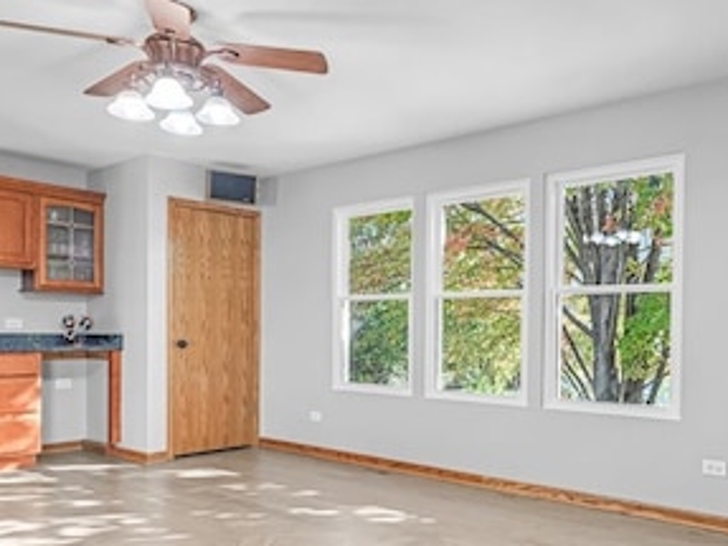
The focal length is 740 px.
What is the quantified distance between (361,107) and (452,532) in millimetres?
2797

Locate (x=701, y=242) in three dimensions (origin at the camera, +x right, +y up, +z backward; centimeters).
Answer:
(204, 18, -427)

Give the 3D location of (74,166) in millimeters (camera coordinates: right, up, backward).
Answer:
(-2585, 933, -7124)

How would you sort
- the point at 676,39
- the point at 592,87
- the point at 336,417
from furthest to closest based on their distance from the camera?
1. the point at 336,417
2. the point at 592,87
3. the point at 676,39

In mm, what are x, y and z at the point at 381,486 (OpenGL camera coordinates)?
(147, -1574, -5298)

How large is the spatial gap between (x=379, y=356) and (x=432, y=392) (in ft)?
2.30

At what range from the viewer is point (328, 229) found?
6.70 metres

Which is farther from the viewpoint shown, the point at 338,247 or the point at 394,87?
the point at 338,247

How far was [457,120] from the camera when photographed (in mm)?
5281

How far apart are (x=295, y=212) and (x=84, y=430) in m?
2.86

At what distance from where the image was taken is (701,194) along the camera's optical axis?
4.30 meters

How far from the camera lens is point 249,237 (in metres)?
7.27

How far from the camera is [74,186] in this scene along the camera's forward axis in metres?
7.13

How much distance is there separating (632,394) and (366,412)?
2386 millimetres

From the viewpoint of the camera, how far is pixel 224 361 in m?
6.98

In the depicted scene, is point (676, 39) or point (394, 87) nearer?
point (676, 39)

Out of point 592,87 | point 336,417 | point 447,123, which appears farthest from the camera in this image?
point 336,417

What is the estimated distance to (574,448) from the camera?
15.6ft

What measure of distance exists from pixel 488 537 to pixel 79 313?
4767 millimetres

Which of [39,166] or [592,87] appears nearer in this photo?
[592,87]

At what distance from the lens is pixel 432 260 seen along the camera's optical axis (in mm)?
5861

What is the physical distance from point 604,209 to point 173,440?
4.13 metres

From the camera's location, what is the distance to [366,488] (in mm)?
5223
